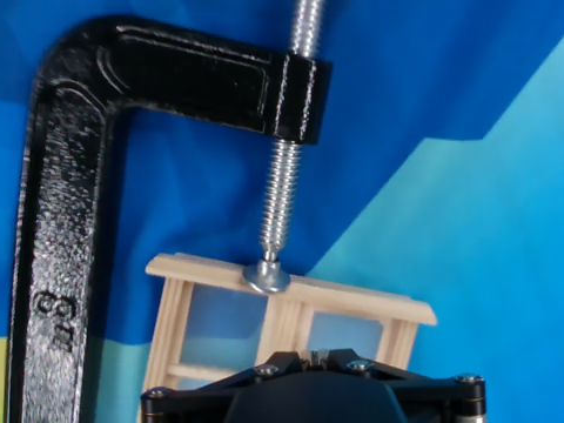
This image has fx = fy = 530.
Is point (78, 112) out past 400 mm from the camera? Reply YES or NO.

NO.

Are the camera and point (62, 267) less than 400 mm apart? Reply YES or NO.

YES.

How far does point (370, 95) lie from the point of view of this shot? Answer in a sentence.

That's 260 mm.

Verify: point (291, 107) has smaller depth from the camera than point (111, 217). Reply YES or NO.

YES.

Camera-to-point (221, 34) range? Answer in a sentence.

It's 253 mm away.

If you measured straight from point (62, 267) to point (221, 34) with a ruler, what would you get? Tell me briefly.

approx 137 mm

